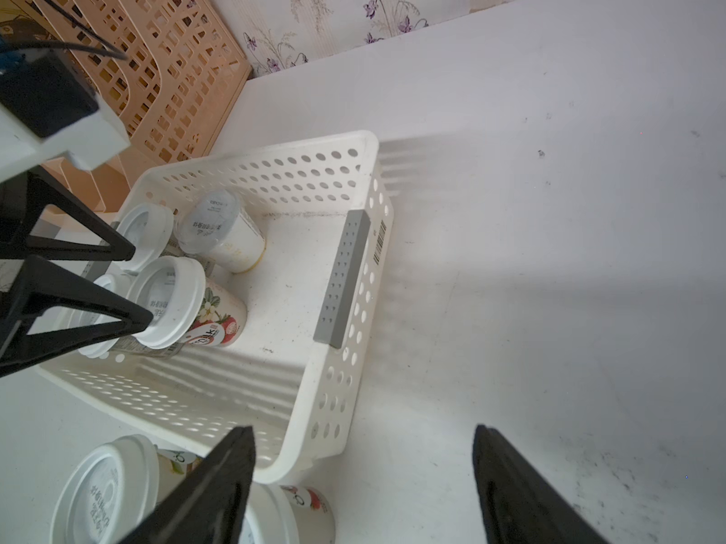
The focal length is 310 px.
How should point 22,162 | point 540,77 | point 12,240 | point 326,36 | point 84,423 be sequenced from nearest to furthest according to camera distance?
point 22,162, point 12,240, point 540,77, point 84,423, point 326,36

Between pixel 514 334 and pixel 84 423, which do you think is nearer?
pixel 514 334

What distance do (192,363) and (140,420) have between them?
0.119 metres

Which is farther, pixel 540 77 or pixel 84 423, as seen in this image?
pixel 84 423

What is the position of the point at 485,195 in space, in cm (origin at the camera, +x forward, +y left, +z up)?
(25.8, -10.2, 6.0)

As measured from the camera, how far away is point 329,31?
1.554ft

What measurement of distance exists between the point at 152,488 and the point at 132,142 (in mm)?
373

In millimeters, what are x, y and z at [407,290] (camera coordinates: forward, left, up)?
(249, -36, -14)

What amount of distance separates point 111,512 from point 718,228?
39.9 centimetres

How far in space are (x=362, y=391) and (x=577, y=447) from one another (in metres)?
0.132

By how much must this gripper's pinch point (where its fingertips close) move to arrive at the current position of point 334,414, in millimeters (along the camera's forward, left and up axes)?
(90, 16, -30)

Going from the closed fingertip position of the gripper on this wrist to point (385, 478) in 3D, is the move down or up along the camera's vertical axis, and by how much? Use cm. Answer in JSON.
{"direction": "down", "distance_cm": 7.6}

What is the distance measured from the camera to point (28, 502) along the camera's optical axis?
1.034 ft

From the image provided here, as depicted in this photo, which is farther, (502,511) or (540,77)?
(540,77)

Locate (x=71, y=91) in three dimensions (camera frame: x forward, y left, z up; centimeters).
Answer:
(14.8, 14.5, 8.3)

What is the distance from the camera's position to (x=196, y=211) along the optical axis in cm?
30.6

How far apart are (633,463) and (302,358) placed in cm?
21.5

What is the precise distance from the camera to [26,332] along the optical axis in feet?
0.548

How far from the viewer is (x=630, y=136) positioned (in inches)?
9.19

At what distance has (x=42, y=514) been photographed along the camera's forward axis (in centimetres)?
30.1

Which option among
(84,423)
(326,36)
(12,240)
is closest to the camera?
(12,240)

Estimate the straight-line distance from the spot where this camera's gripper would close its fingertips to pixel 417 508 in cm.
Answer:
12.9

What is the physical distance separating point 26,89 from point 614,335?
1.091 feet

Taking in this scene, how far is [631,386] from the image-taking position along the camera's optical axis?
174 mm

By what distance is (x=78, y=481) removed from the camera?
199 millimetres

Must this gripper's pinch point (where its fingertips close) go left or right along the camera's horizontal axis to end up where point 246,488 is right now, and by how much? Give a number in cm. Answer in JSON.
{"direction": "left", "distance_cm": 3.4}

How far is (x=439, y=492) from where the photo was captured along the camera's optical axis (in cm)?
18.7
